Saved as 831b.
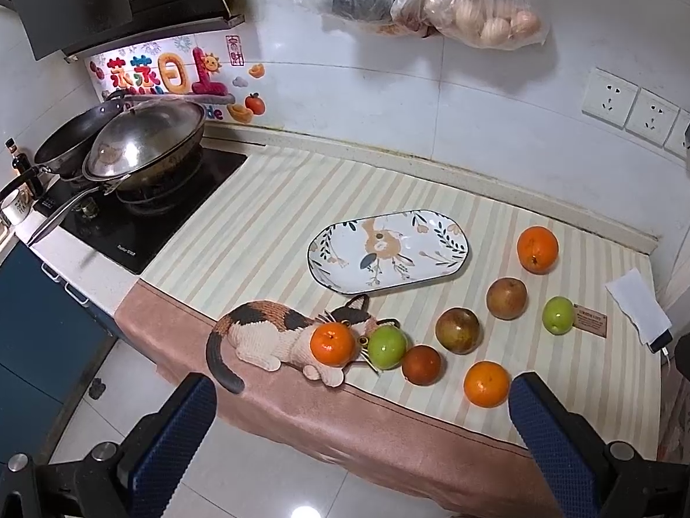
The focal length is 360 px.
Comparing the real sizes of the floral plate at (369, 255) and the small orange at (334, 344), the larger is the floral plate.
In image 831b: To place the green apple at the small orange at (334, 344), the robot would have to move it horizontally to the left in the image.
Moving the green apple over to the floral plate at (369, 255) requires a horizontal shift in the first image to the left.
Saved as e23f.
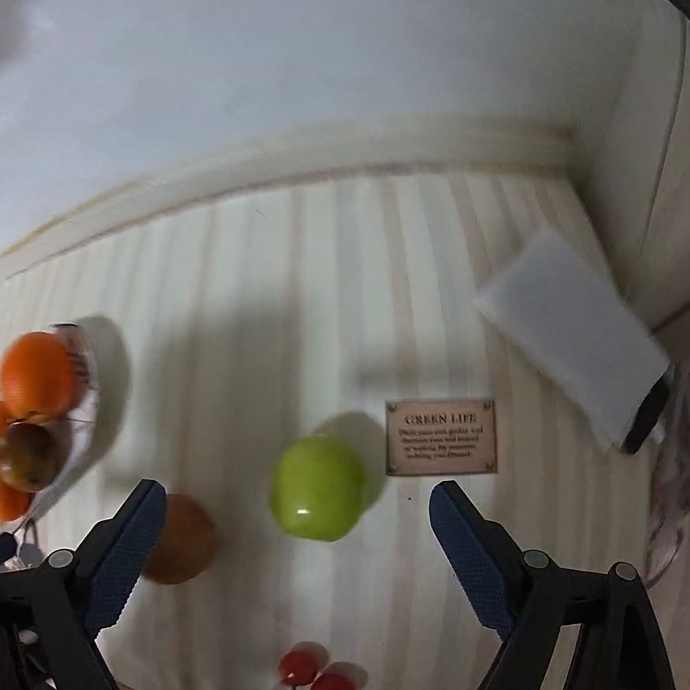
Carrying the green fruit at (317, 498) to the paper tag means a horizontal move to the right in the frame.
